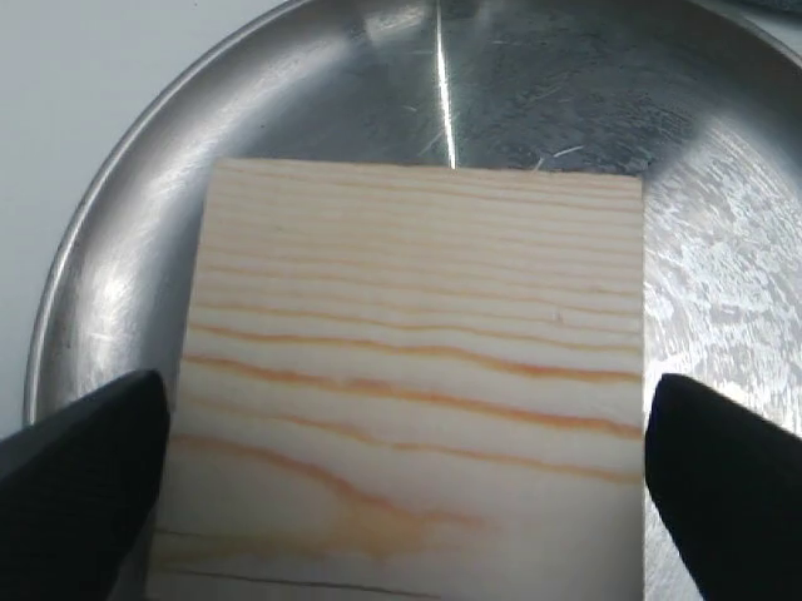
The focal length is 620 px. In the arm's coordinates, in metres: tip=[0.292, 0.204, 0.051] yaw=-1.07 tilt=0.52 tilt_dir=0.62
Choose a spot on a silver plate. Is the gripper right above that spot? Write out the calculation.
Silver plate: at (661, 90)
Spot straight below the gripper: (408, 448)
Offset right in the picture ~ 0.077 m
Offset up in the picture ~ 0.105 m
Picture right, in the arm's axes = (cos(yaw), sin(yaw)) = (cos(-1.07), sin(-1.07)) = (0.480, -0.877)
Picture up, in the arm's axes = (-sin(yaw), cos(yaw)) = (0.877, 0.480)
Move = offset right * picture right + offset up * picture up = 0.077 * (0.480, -0.877) + 0.105 * (0.877, 0.480) = (0.129, -0.017) m
New position = tip + move = (0.292, 0.204) + (0.129, -0.017) = (0.421, 0.187) m
Length of the move = sqrt(0.129**2 + (-0.017)**2) = 0.130 m
Lined up (within 0.02 m)? 0.130 >= 0.02, so no
